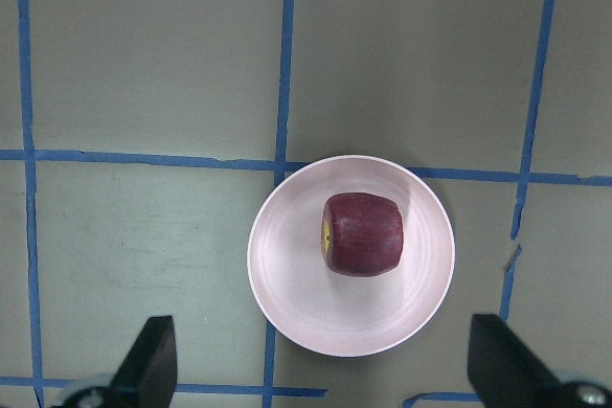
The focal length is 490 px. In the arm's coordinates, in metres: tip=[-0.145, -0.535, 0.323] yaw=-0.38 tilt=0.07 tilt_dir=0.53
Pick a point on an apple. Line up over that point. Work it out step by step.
Apple: pixel (362, 224)
Where the gripper would land: (291, 201)
Offset right in the image ≈ 0.055 m
Offset up in the image ≈ -0.011 m
Image right, in the arm's axes = (cos(yaw), sin(yaw)) = (cos(-0.38), sin(-0.38)) = (0.929, -0.371)
Image up, in the arm's axes = (-sin(yaw), cos(yaw)) = (0.371, 0.929)
Move = offset right * image right + offset up * image up = 0.055 * (0.929, -0.371) + (-0.011) * (0.371, 0.929) = (0.047, -0.031) m
New position = tip + move = (-0.145, -0.535) + (0.047, -0.031) = (-0.098, -0.566) m
Length of the move = sqrt(0.047^2 + (-0.031)^2) = 0.056 m
Lined up already (within 0.02 m)? 0.056 >= 0.02, so no
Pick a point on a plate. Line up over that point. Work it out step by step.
Plate: pixel (332, 313)
Where the gripper would land: (291, 201)
Offset right in the image ≈ 0.038 m
Offset up in the image ≈ -0.115 m
Image right, in the arm's axes = (cos(yaw), sin(yaw)) = (cos(-0.38), sin(-0.38)) = (0.929, -0.371)
Image up, in the arm's axes = (-sin(yaw), cos(yaw)) = (0.371, 0.929)
Move = offset right * image right + offset up * image up = 0.038 * (0.929, -0.371) + (-0.115) * (0.371, 0.929) = (-0.007, -0.121) m
New position = tip + move = (-0.145, -0.535) + (-0.007, -0.121) = (-0.152, -0.656) m
Length of the move = sqrt((-0.007)^2 + (-0.121)^2) = 0.121 m
Lined up already (within 0.02 m)? 0.121 >= 0.02, so no
